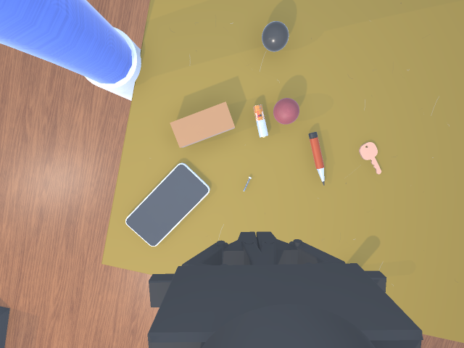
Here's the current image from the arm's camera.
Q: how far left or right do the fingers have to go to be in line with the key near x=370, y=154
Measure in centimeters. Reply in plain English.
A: Approximately 21.0 cm right.
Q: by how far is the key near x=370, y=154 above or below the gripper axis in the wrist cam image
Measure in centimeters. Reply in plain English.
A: Estimate: 3.4 cm up.
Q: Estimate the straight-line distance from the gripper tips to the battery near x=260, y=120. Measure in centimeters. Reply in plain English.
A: Close to 26.4 cm.
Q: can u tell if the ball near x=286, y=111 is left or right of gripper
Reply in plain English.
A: Right, I think.
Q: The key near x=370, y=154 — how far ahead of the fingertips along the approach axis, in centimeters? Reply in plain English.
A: The key near x=370, y=154: 26.1 cm.
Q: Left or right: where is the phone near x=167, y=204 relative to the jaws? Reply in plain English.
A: The phone near x=167, y=204? left.
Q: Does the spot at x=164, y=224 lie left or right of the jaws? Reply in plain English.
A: Should be left.
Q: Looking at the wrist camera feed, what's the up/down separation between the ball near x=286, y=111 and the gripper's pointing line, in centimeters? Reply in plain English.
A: You need 10.1 cm up.
